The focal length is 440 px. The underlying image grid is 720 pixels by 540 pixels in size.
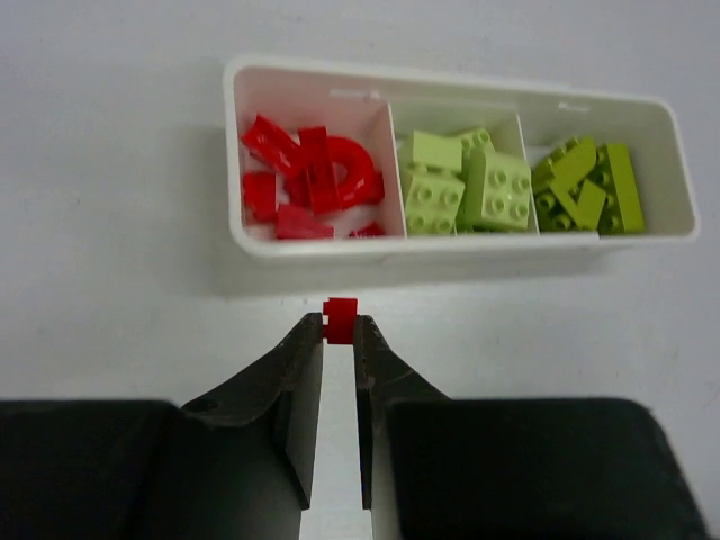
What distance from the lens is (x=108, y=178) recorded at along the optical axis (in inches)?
9.26

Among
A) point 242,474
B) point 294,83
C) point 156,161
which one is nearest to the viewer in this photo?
point 242,474

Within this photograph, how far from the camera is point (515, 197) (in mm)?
253

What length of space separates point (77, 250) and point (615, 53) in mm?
430

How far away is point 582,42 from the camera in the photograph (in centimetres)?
36.1

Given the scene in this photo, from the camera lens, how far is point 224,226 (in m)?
0.249

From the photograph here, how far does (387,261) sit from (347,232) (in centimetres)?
3.0

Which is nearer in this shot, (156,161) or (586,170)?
(156,161)

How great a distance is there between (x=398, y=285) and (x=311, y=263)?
5.6 cm

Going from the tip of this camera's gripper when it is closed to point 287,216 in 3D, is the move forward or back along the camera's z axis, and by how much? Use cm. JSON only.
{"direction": "forward", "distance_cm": 8.8}

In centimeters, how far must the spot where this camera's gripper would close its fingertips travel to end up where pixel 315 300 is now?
11.0

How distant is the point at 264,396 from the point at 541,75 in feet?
1.157

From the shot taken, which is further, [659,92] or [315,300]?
[659,92]

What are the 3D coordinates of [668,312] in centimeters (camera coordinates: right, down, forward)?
(23.7, 2.8, 33.8)

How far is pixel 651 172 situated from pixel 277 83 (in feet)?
0.841

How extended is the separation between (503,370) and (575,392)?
0.193ft

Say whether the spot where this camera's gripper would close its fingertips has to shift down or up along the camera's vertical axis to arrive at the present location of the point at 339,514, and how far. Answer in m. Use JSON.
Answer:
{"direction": "down", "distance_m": 0.115}

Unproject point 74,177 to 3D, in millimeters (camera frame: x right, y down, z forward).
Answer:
(-152, -52, 230)

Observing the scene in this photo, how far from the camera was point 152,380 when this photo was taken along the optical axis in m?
0.225

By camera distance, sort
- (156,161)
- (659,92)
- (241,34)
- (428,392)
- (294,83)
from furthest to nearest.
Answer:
(659,92) > (241,34) > (156,161) > (294,83) > (428,392)

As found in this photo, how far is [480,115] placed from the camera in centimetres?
27.1

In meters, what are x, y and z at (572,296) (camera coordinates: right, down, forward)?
(0.149, 0.014, 0.313)

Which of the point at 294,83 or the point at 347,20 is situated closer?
the point at 294,83

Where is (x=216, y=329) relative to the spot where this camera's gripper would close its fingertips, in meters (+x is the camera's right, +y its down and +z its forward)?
(-0.074, 0.012, 0.089)

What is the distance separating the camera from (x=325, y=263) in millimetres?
262

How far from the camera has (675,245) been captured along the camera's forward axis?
352mm

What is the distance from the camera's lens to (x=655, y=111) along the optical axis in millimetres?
292
